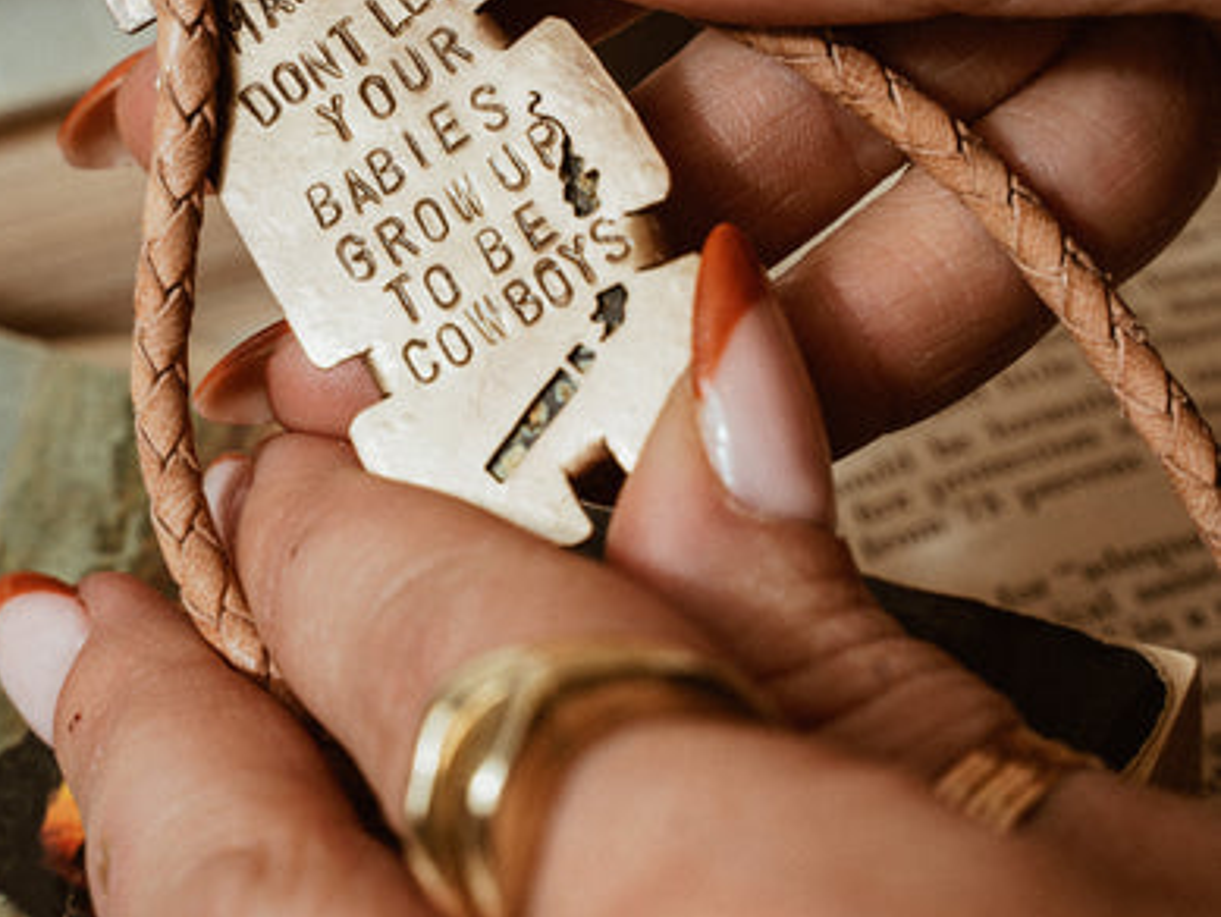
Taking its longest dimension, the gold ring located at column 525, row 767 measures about 18 mm.
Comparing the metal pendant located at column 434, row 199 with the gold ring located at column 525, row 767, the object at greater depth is the metal pendant.
